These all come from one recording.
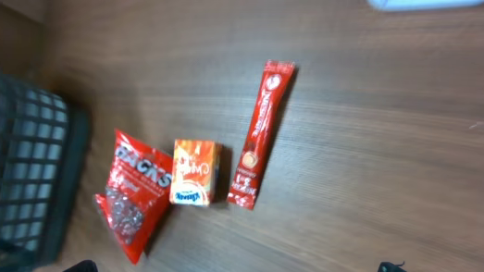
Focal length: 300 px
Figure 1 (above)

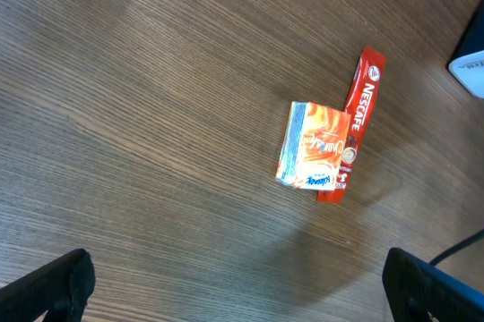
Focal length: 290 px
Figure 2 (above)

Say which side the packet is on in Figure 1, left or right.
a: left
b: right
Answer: a
